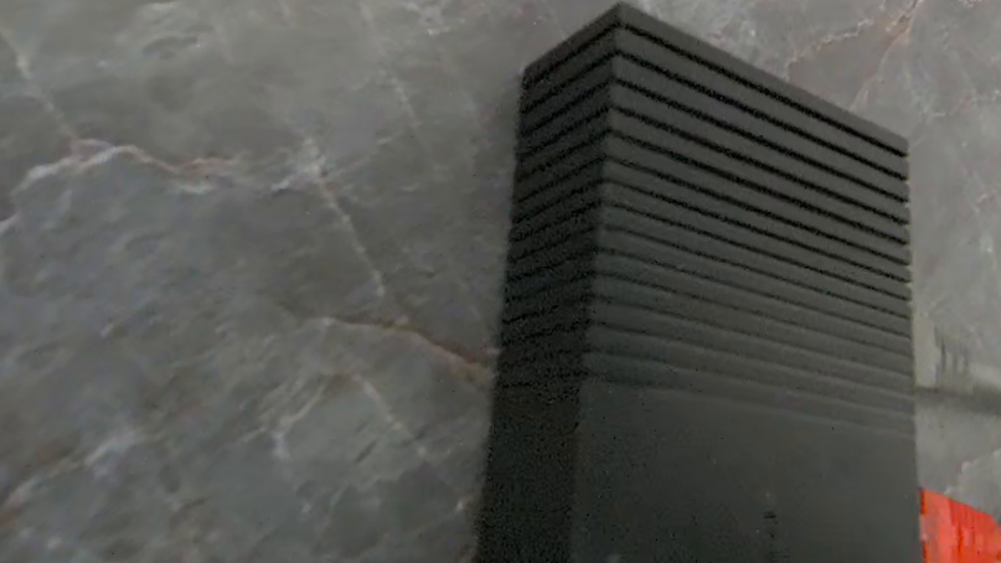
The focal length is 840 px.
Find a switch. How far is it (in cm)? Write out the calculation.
Position in the image: (708, 244)
Edges: (482, 475), (915, 534)
Apparent size = √((915 - 482)² + (534 - 475)²) = 437 px
Physical size ≈ 6.7 cm
Depth = focal length × physical size / apparent size = 840 × 6.7 / 437 = 12.9 cm
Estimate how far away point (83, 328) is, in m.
0.096
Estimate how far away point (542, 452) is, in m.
0.106
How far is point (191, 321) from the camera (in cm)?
10.3
